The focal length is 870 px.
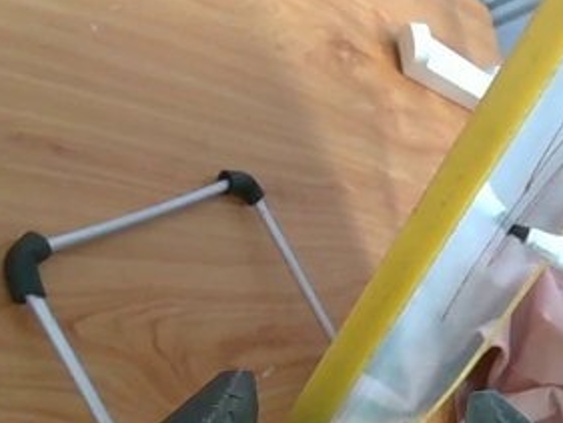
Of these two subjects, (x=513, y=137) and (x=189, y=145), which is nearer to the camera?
(x=513, y=137)

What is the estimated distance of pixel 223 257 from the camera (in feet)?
1.263

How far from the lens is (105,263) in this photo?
1.067ft

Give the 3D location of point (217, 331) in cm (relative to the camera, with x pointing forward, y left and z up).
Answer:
(36.5, 2.6, -5.1)

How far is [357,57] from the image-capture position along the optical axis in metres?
0.580

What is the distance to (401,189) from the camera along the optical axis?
57.2 cm

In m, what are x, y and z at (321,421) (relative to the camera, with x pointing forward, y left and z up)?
(0.130, -0.006, -0.032)

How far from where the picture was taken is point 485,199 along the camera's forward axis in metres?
0.123

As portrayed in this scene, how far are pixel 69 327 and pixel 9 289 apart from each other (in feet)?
0.085

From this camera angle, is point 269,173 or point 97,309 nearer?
point 97,309

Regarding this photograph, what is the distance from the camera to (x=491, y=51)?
0.867m

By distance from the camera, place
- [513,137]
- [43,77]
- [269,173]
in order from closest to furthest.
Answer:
1. [513,137]
2. [43,77]
3. [269,173]

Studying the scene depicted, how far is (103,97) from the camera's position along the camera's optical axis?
35.5cm

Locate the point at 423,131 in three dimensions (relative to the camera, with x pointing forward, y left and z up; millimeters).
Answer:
(638, -106, 58)

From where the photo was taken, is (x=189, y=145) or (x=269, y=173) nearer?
(x=189, y=145)

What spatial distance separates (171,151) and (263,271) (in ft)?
0.235

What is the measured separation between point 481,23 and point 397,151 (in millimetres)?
339

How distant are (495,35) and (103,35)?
2.017ft

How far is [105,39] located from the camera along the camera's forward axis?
0.369 metres

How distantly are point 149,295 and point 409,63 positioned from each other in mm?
348

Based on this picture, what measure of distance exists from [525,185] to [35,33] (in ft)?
0.776

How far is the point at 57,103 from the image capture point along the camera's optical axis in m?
0.334

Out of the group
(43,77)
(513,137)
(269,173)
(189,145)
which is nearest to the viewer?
(513,137)
